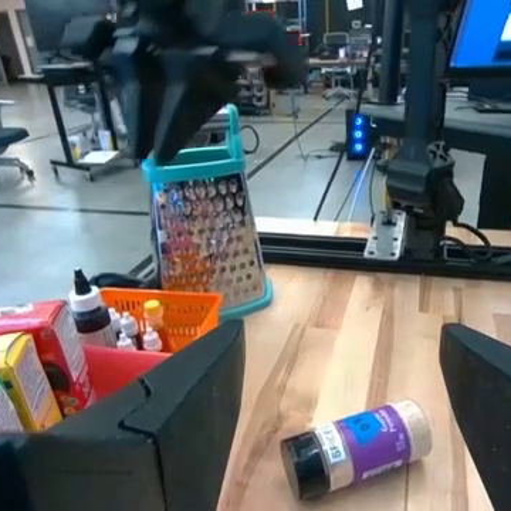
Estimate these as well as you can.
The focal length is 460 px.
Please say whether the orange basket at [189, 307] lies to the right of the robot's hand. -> no
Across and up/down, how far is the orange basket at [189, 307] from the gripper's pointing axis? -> left by 0.139 m / down by 0.172 m
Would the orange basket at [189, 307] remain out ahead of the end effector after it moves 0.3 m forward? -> yes
